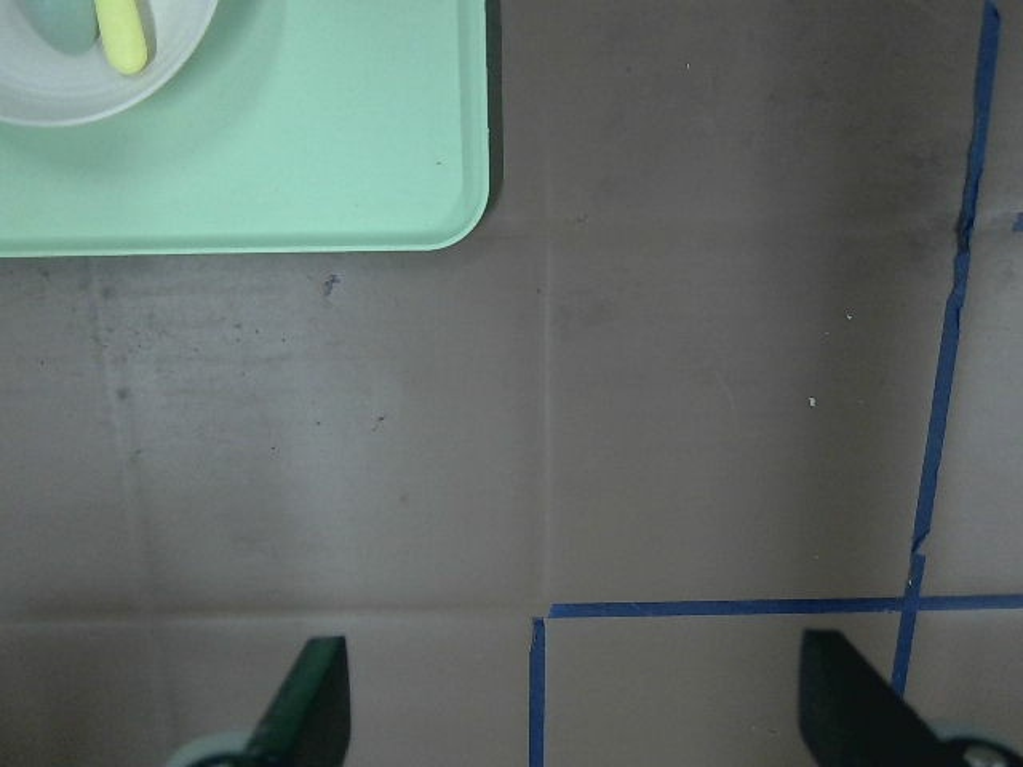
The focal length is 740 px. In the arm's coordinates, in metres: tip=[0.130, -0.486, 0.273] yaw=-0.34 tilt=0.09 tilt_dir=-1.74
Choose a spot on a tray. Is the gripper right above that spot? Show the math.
Tray: at (322, 127)
Spot straight below the gripper: (531, 395)
Offset right in the picture: about -0.107 m
Offset up in the picture: about 0.149 m
Picture right, in the arm's axes = (cos(yaw), sin(yaw)) = (cos(-0.34), sin(-0.34)) = (0.943, -0.333)
Picture up, in the arm's axes = (-sin(yaw), cos(yaw)) = (0.333, 0.943)
Move = offset right * picture right + offset up * picture up = -0.107 * (0.943, -0.333) + 0.149 * (0.333, 0.943) = (-0.051, 0.176) m
Goal = tip + move = (0.130, -0.486) + (-0.051, 0.176) = (0.079, -0.310) m
Length of the move = sqrt((-0.051)^2 + 0.176^2) = 0.183 m
Lined up (within 0.02 m)? 0.183 >= 0.02, so no
